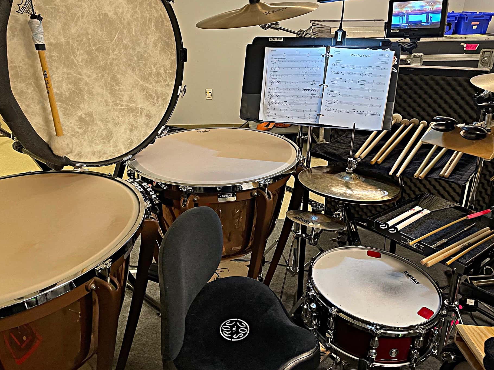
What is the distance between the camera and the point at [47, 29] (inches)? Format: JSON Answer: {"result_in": 61.0}
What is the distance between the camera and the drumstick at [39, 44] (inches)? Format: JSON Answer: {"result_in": 59.3}
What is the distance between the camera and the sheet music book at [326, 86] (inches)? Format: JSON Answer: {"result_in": 76.3}
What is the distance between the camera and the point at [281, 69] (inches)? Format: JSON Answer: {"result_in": 79.4}
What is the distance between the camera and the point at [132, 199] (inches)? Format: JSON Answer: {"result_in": 61.1}
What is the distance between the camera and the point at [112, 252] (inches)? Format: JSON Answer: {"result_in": 51.3}
